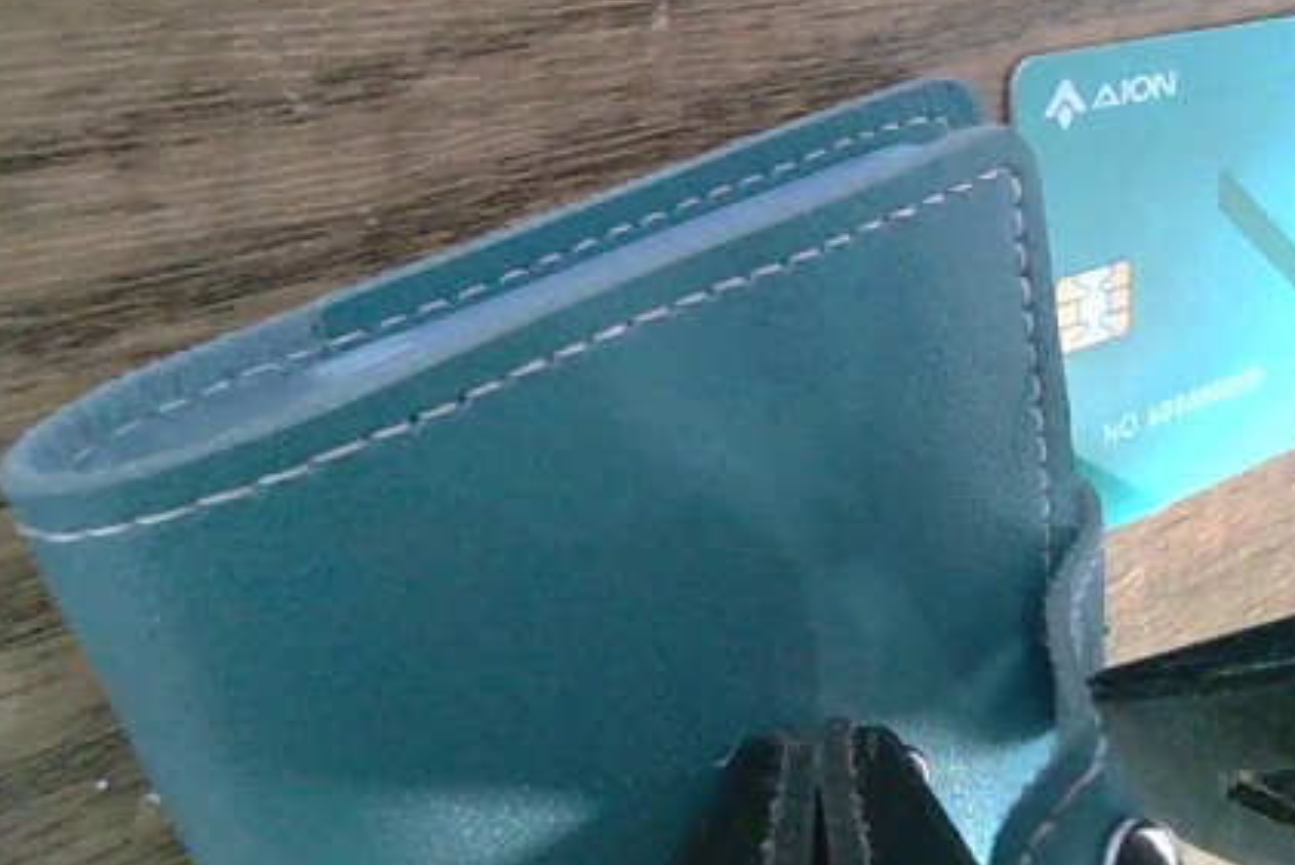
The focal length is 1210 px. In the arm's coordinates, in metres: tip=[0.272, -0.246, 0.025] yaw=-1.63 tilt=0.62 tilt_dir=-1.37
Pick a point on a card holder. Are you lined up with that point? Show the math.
Card holder: at (441, 567)
Where the gripper would land if lowered vertically: (702, 697)
Error right in the image ~ -0.027 m
Error up in the image ~ 0.027 m
Image right, in the arm's axes = (cos(yaw), sin(yaw)) = (cos(-1.63), sin(-1.63)) = (-0.059, -0.998)
Image up, in the arm's axes = (-sin(yaw), cos(yaw)) = (0.998, -0.059)
Move = error right * image right + error up * image up = -0.027 * (-0.059, -0.998) + 0.027 * (0.998, -0.059) = (0.029, 0.025) m
New position = tip + move = (0.272, -0.246) + (0.029, 0.025) = (0.301, -0.221) m
Length of the move = sqrt(0.029**2 + 0.025**2) = 0.038 m
Lined up (within 0.02 m)? 0.038 >= 0.02, so no
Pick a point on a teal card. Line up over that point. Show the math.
Teal card: at (1287, 260)
Where the gripper would land if lowered vertically: (702, 697)
Error right in the image ~ 0.080 m
Error up in the image ~ 0.031 m
Image right, in the arm's axes = (cos(yaw), sin(yaw)) = (cos(-1.63), sin(-1.63)) = (-0.059, -0.998)
Image up, in the arm's axes = (-sin(yaw), cos(yaw)) = (0.998, -0.059)
Move = error right * image right + error up * image up = 0.080 * (-0.059, -0.998) + 0.031 * (0.998, -0.059) = (0.026, -0.082) m
New position = tip + move = (0.272, -0.246) + (0.026, -0.082) = (0.298, -0.328) m
Length of the move = sqrt(0.026**2 + (-0.082)**2) = 0.086 m
Lined up before the move (within 0.02 m)? 0.086 >= 0.02, so no
